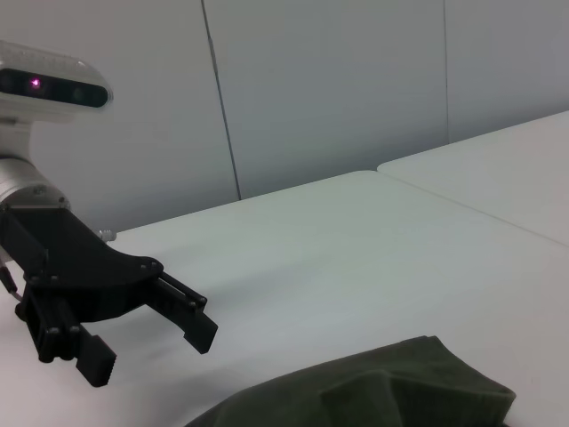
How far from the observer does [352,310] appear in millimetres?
469

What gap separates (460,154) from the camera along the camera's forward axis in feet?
2.776

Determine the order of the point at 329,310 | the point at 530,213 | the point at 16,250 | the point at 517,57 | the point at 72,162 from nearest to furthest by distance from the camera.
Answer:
1. the point at 16,250
2. the point at 329,310
3. the point at 530,213
4. the point at 72,162
5. the point at 517,57

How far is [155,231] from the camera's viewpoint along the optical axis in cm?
73.0

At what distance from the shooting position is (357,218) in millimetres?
667

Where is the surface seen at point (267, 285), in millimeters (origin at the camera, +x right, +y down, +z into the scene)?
(-23, 71, 540)

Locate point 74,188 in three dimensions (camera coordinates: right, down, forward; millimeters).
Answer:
(-306, -37, 771)

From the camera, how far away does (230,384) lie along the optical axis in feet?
1.322

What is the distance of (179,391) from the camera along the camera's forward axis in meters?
0.407

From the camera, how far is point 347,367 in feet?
1.262

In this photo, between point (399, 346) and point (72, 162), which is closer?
point (399, 346)

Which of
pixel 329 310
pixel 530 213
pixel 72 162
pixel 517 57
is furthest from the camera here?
pixel 517 57

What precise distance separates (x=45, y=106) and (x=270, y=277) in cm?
27.0

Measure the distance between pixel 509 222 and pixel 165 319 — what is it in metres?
0.374

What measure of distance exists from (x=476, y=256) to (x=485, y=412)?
0.221 metres

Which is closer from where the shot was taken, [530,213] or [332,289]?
[332,289]

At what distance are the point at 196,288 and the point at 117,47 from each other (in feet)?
1.243

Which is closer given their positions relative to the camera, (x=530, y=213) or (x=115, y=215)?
(x=530, y=213)

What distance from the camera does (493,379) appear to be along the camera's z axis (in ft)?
1.189

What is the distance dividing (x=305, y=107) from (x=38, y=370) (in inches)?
21.51

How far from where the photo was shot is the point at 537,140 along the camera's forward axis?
0.845 metres

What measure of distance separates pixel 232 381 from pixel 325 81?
562mm

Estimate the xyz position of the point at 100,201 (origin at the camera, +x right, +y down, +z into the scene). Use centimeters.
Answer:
(-27.5, -1.9, 78.9)
